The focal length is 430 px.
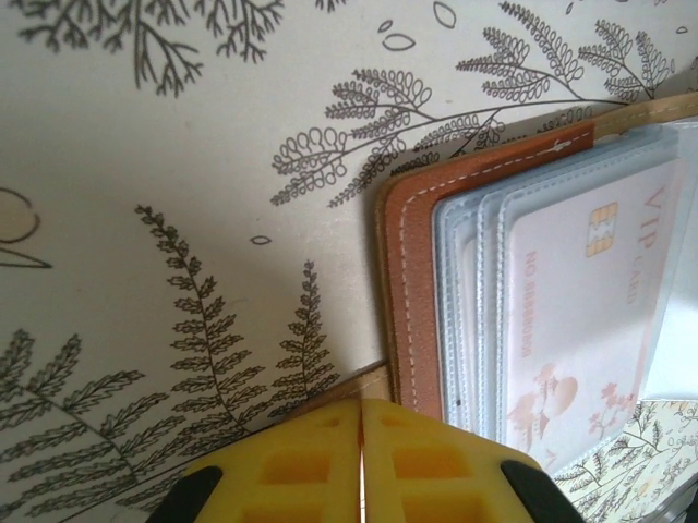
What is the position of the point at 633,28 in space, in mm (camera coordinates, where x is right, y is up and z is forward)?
(64, 53, 96)

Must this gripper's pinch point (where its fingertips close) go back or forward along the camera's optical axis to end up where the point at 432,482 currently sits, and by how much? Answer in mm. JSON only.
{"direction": "back", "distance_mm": 35}

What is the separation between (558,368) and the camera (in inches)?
4.17

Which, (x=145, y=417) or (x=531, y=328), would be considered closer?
(x=145, y=417)

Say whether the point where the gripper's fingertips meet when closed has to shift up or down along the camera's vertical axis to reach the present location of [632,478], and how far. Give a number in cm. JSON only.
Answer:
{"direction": "down", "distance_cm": 7.7}

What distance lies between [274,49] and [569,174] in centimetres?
6.2

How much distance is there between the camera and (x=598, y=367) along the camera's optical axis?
114mm

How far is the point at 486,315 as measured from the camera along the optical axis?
89mm

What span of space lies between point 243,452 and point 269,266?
0.100 ft

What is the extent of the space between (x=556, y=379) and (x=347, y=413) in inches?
2.33

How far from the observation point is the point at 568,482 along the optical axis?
6.85 inches

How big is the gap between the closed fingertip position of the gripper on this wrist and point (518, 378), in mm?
38

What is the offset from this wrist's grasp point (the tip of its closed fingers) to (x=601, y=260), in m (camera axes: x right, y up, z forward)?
(0.056, 0.035, 0.004)

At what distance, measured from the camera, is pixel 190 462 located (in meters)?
0.08

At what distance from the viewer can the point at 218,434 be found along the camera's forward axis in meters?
0.08

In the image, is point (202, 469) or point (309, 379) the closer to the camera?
point (202, 469)

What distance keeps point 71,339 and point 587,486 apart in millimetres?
212

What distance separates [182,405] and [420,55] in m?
0.07

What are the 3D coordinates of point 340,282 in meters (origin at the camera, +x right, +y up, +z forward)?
(-0.002, -0.004, 0.081)

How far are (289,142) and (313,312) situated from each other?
0.103ft

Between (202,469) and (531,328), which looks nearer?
(202,469)

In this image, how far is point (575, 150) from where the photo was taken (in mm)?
92

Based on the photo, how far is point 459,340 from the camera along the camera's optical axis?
3.54 inches

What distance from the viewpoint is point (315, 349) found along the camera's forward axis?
83mm

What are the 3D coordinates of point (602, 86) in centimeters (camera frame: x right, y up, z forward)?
(5.8, 4.1, 9.8)
